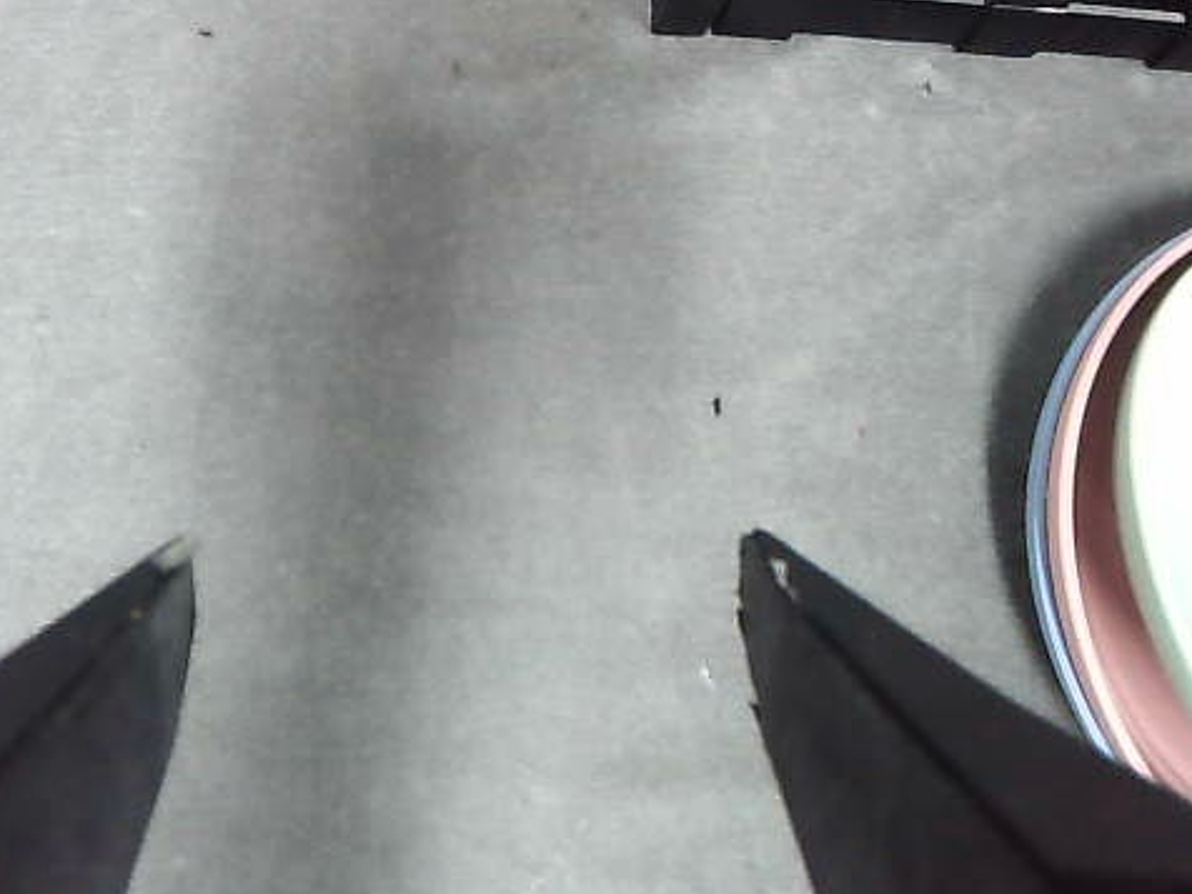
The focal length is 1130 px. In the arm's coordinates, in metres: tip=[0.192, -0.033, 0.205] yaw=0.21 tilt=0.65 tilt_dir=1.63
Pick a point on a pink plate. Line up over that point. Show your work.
Pink plate: pixel (1143, 717)
Spot straight below the gripper: (395, 607)
Offset right in the image ≈ 0.199 m
Offset up in the image ≈ -0.029 m
Image right, in the arm's axes = (cos(yaw), sin(yaw)) = (cos(0.21), sin(0.21)) = (0.978, 0.208)
Image up, in the arm's axes = (-sin(yaw), cos(yaw)) = (-0.208, 0.978)
Move = offset right × image right + offset up × image up = 0.199 × (0.978, 0.208) + (-0.029) × (-0.208, 0.978) = (0.201, 0.013) m
Target = tip + move = (0.192, -0.033) + (0.201, 0.013) = (0.393, -0.020) m
Distance to move = √(0.201² + 0.013²) = 0.201 m
Lined up before the move (within 0.02 m)? 0.201 ≥ 0.02, so no
